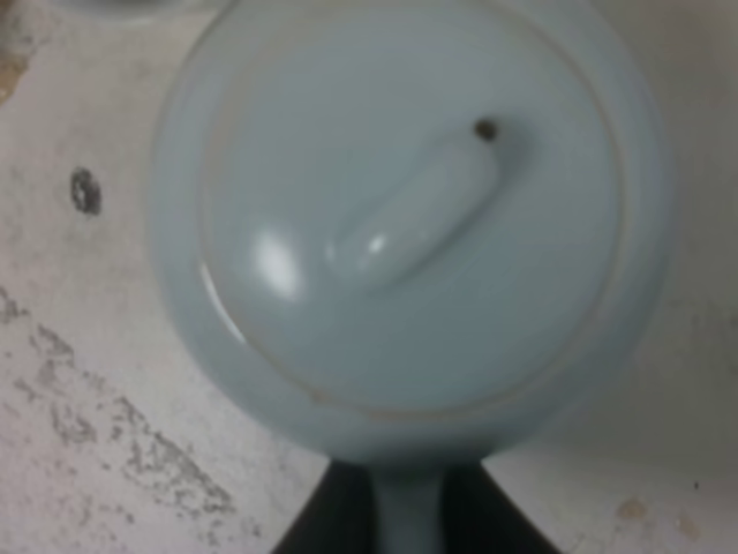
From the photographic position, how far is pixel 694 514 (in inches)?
6.08

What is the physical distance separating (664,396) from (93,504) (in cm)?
13.9

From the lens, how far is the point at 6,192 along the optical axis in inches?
6.97

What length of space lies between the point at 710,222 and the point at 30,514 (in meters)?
0.18

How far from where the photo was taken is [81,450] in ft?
0.58

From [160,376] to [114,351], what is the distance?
13 millimetres

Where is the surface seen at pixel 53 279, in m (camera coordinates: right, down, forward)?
(-0.079, 0.000, 0.176)

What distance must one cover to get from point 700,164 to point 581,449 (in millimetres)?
67

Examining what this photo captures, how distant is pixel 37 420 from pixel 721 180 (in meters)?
0.17

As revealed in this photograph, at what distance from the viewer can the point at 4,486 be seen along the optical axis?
18.2cm

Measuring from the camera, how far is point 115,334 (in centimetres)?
17.4

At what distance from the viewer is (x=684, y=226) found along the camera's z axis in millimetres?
152

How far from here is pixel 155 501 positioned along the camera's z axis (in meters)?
0.17

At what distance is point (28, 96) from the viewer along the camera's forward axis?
0.17 metres

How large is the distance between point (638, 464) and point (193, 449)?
0.340 feet

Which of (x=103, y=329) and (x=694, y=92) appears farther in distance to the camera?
(x=103, y=329)

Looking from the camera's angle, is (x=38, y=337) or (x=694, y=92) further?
(x=38, y=337)

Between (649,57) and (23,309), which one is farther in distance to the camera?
(23,309)

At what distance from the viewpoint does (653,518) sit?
15.6 cm

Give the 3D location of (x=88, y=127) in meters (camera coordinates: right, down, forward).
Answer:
(-0.069, -0.037, 0.173)

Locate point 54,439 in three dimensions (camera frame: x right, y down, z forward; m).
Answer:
(-0.080, 0.040, 0.178)
